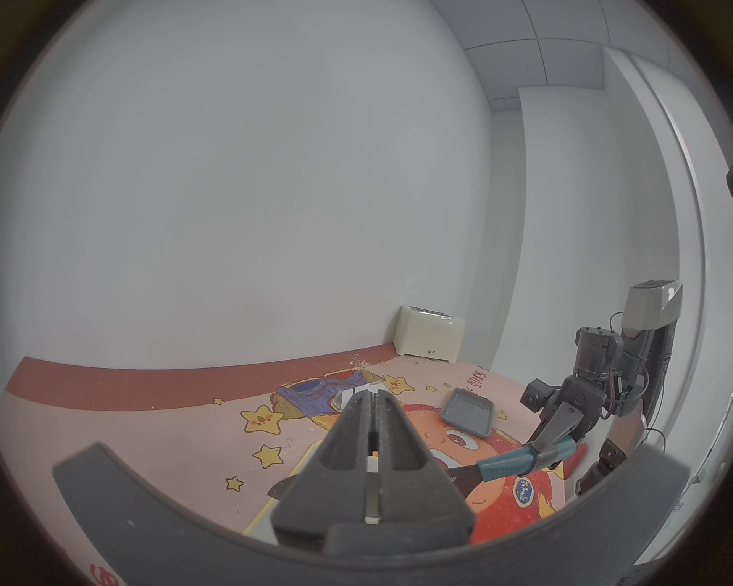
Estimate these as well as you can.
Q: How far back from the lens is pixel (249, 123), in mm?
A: approx. 265 millimeters
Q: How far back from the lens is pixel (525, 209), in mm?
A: approx. 1134 millimeters
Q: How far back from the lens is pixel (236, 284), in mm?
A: approx. 335 millimeters
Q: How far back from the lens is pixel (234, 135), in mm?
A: approx. 256 millimeters
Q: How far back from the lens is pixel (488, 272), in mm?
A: approx. 1333 millimeters
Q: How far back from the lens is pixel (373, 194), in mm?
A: approx. 530 millimeters
